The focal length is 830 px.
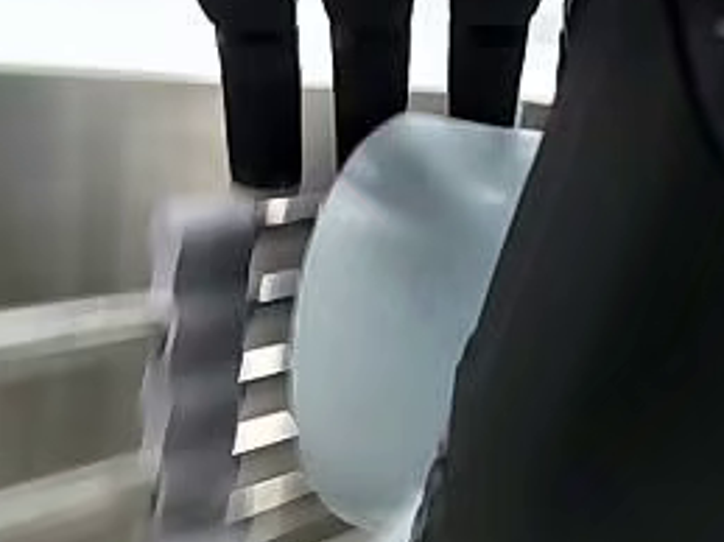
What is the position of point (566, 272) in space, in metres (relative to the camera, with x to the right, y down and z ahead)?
(0.014, 0.000, 0.057)

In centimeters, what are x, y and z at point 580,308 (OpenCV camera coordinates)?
(1.5, 0.3, 5.6)

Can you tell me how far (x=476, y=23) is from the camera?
13.8 cm

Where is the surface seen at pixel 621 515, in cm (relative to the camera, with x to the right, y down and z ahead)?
(1.9, 1.7, 6.1)

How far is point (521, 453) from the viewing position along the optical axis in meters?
0.06

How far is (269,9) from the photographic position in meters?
0.14

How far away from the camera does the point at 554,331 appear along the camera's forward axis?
0.06 meters

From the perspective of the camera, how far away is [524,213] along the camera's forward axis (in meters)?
0.06

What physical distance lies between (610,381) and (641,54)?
2.2cm

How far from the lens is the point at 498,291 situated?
0.07 metres

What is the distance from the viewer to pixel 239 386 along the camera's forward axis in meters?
0.16

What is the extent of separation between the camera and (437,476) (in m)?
0.08

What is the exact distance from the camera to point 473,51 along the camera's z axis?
0.14m

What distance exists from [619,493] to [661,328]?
14mm
